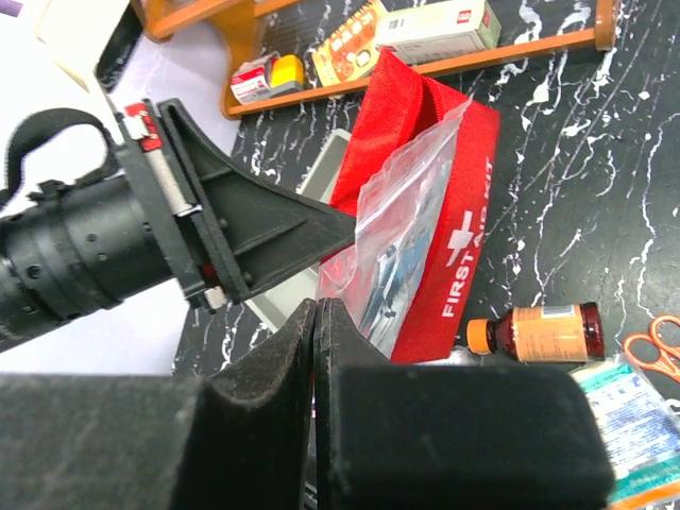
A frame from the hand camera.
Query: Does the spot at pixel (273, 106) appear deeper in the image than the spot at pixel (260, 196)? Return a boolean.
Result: True
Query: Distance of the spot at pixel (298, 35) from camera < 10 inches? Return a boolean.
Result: False
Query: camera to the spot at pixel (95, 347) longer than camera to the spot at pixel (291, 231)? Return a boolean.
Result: True
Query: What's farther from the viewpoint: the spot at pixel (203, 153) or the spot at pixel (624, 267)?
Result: The spot at pixel (624, 267)
